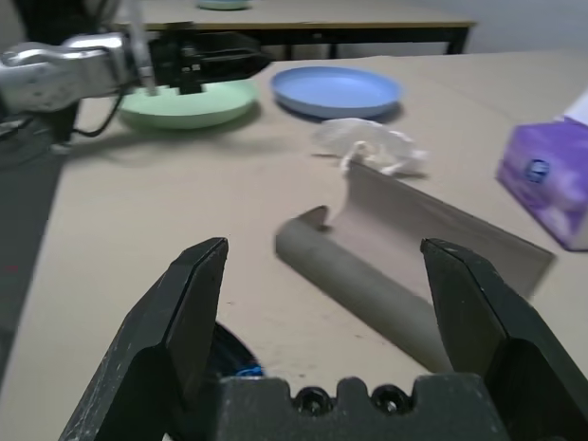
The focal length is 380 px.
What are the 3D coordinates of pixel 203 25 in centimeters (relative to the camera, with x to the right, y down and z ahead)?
(-24.6, -53.2, 100.7)

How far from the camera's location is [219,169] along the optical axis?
37.3 centimetres

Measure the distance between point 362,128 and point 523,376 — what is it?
12.71 inches

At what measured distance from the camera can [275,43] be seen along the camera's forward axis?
113.4 cm

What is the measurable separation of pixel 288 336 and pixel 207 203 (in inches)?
5.91

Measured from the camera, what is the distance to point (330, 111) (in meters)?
0.48

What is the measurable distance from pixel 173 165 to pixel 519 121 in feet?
1.60

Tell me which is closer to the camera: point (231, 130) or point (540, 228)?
point (540, 228)

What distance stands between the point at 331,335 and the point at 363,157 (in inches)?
8.36

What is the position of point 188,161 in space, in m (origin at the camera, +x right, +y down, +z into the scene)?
(-0.108, -0.060, 0.380)

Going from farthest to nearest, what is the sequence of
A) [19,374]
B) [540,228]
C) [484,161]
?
[484,161]
[540,228]
[19,374]

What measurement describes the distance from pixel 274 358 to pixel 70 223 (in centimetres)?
19.6

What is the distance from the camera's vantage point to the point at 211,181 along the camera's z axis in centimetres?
35.4

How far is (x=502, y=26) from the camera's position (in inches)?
65.47

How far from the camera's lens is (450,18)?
4.539ft

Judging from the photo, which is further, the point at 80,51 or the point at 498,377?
the point at 80,51

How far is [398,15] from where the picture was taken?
135.7cm

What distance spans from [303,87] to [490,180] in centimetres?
30.9

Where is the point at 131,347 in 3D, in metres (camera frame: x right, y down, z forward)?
(-0.033, 0.026, 0.075)

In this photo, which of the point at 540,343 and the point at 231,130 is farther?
the point at 231,130

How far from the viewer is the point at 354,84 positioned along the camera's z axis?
1.990 feet

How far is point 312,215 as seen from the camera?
28.8 cm

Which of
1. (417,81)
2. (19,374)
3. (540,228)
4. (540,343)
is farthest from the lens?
(417,81)
